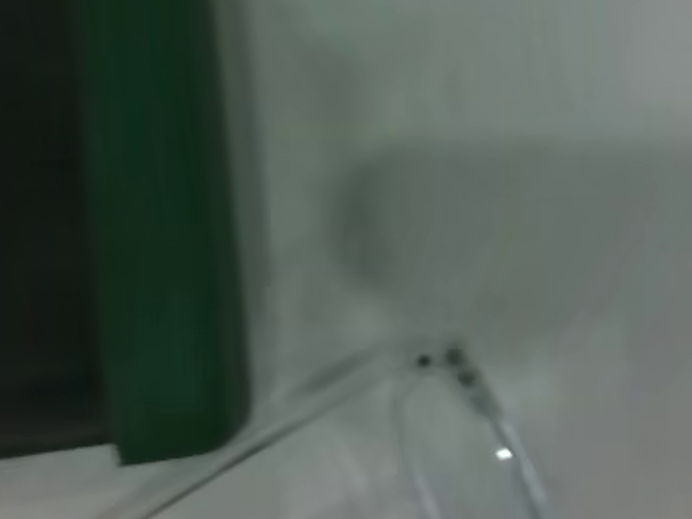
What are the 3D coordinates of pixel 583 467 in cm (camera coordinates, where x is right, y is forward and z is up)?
(5.3, 27.1, -4.6)

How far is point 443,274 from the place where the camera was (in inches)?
10.37

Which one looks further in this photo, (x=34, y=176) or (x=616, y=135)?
(x=616, y=135)

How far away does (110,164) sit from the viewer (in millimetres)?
178

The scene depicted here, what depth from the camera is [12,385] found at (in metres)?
0.232

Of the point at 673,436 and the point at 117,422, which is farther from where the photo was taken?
the point at 673,436

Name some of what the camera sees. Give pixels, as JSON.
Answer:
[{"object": "glasses", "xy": [447, 358]}]

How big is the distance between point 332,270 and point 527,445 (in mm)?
59

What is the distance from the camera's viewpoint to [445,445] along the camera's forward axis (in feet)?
0.854

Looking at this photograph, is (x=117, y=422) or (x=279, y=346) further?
(x=279, y=346)

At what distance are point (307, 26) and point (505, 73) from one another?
0.048 meters

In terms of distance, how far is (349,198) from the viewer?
0.258 m

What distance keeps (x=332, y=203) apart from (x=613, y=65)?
7.8 cm

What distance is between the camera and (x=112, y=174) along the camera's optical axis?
178mm

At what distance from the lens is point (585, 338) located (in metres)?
0.274

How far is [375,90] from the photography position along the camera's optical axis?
0.859ft

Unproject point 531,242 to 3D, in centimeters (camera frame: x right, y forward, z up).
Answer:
(4.2, 27.1, 0.4)

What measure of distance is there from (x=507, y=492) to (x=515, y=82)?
9.2 centimetres
